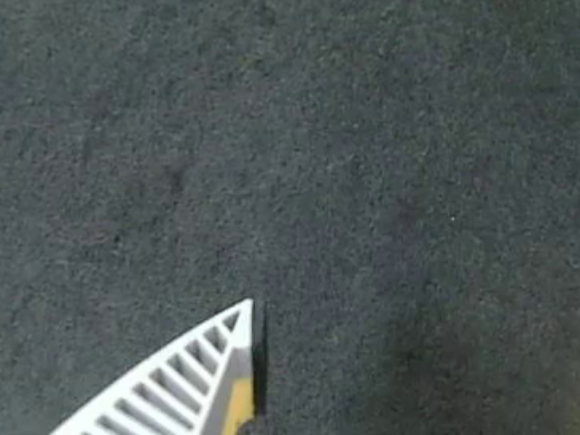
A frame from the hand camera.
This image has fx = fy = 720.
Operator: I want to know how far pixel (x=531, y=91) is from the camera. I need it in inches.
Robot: Approximately 7.1 inches
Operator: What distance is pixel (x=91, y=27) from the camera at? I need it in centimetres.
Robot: Approximately 19.9 centimetres
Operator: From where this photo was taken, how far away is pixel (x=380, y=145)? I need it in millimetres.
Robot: Approximately 180 millimetres
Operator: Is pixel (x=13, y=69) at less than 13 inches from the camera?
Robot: Yes
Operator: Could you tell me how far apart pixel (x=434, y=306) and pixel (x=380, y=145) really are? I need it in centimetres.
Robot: Approximately 4.2 centimetres
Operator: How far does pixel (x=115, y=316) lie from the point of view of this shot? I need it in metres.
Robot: Approximately 0.175 metres
